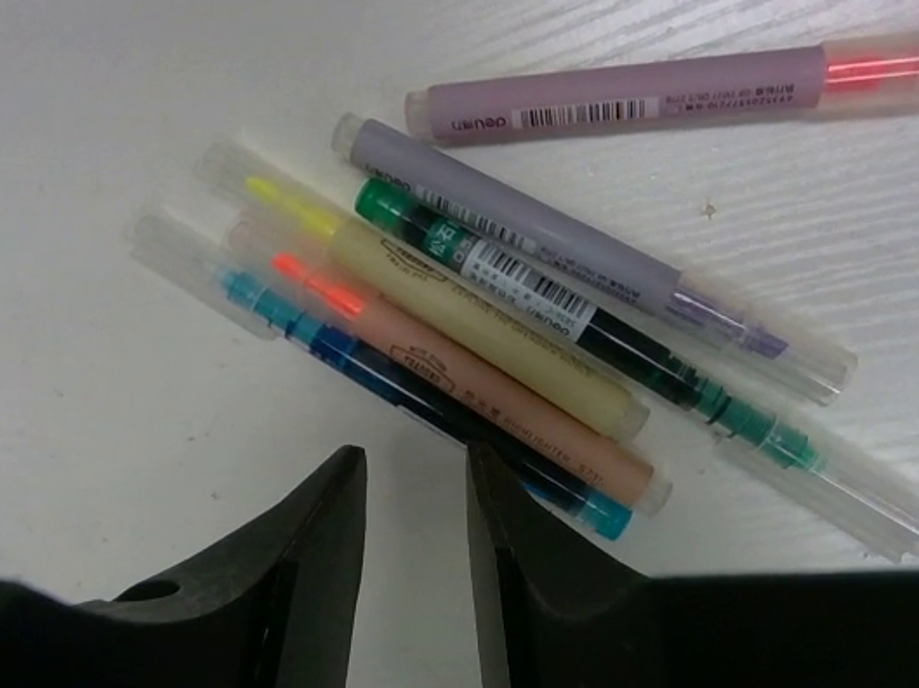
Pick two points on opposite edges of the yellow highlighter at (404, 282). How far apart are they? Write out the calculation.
Physical span ≈ 12.4 cm
Edges: (203, 158), (640, 429)
Span in pixels = √((640 − 203)² + (429 − 158)²) = 514 px
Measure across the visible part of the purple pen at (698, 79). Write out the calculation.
Physical span ≈ 1.1 cm
Edges: (696, 57), (703, 116)
Span in pixels = √((703 − 696)² + (116 − 57)²) = 59 px
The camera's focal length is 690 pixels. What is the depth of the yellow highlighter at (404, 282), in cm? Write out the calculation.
Distance = focal length × physical span ÷ span in pixels = 690 × 12.4 ÷ 514 = 16.6 cm
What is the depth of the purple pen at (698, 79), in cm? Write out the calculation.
Distance = focal length × physical span ÷ span in pixels = 690 × 1.1 ÷ 59 = 12.9 cm
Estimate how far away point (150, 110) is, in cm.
17.2
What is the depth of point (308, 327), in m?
0.168
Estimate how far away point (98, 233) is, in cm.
18.5
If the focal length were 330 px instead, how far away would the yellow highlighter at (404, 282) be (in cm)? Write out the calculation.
Distance = focal length × physical span ÷ span in pixels = 330 × 12.4 ÷ 514 = 8.0 cm
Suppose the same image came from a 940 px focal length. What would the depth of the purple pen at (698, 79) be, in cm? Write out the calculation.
Distance = focal length × physical span ÷ span in pixels = 940 × 1.1 ÷ 59 = 17.5 cm
